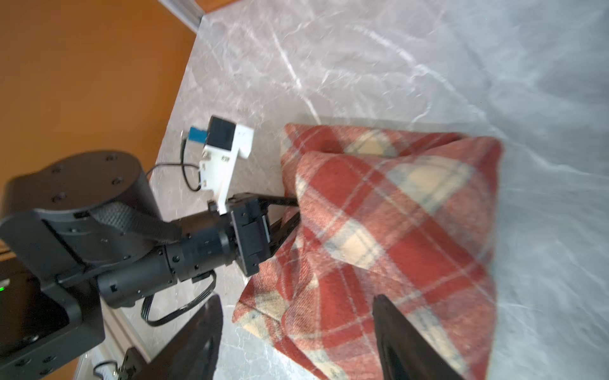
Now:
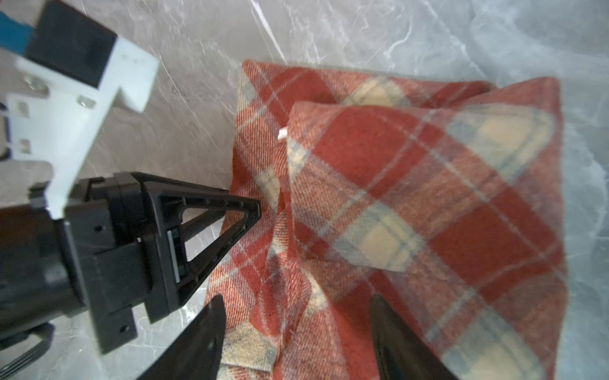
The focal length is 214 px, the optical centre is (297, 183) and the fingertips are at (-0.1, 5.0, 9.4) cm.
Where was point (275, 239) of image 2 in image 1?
[297, 238]
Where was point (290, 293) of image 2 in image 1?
[301, 274]
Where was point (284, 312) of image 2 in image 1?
[296, 286]
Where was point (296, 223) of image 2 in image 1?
[303, 226]
